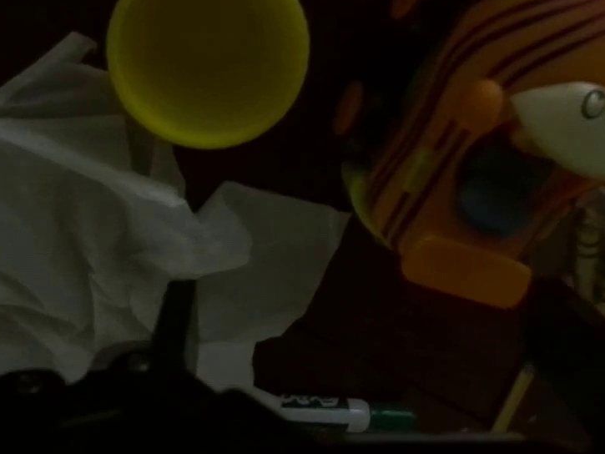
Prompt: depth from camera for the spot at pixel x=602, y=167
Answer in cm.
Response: 18.3

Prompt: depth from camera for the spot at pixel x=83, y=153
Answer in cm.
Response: 20.2

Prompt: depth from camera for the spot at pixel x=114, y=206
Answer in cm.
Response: 22.7

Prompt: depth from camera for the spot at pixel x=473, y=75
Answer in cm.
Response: 17.9

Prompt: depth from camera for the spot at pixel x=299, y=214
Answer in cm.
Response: 25.5

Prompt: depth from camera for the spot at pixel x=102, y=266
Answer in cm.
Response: 23.9

